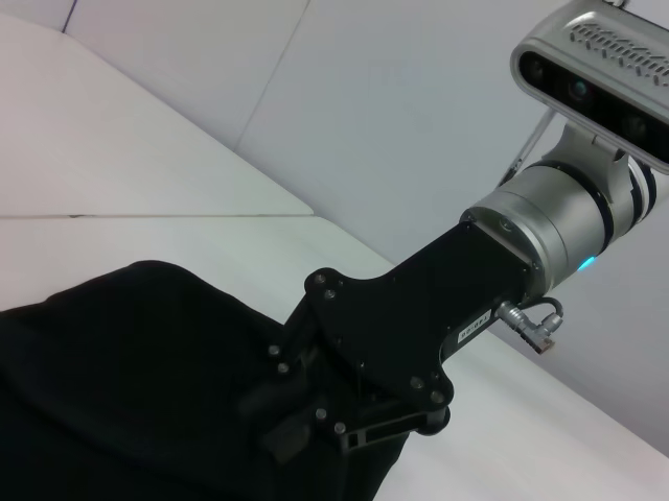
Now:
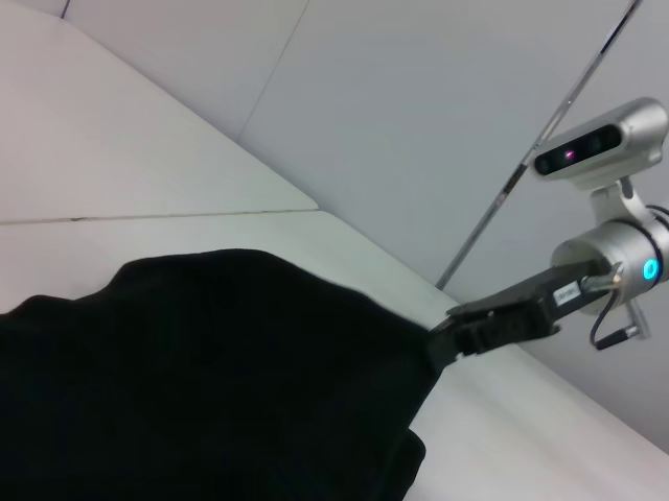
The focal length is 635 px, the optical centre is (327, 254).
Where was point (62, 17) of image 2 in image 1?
[63, 31]
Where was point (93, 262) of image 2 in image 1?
[89, 256]
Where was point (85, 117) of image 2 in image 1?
[83, 124]
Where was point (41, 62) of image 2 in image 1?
[41, 72]
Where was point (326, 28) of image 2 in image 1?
[320, 39]
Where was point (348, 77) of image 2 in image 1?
[342, 86]
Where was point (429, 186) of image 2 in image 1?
[421, 190]
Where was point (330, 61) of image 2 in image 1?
[324, 70]
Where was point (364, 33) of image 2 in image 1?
[356, 43]
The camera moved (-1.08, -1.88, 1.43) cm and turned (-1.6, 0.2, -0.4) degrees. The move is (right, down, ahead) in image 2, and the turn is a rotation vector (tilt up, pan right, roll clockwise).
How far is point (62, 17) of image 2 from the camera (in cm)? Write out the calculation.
Match in image 1: (63, 31)
Lens distortion: small
With the camera's turn undone = (63, 31) rotated by (1.6, -0.2, 0.4) degrees = (59, 9)
Shift in y = 9 − 17 = -8 px, too small to triangulate
Estimated depth ≈ 106.0 cm
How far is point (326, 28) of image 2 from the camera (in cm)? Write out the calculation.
Match in image 1: (320, 39)
Lens distortion: small
With the camera's turn undone = (320, 39) rotated by (1.6, -0.2, 0.4) degrees = (319, 19)
Shift in y = 19 − 28 = -9 px, too small to triangulate
Estimated depth ≈ 91.2 cm
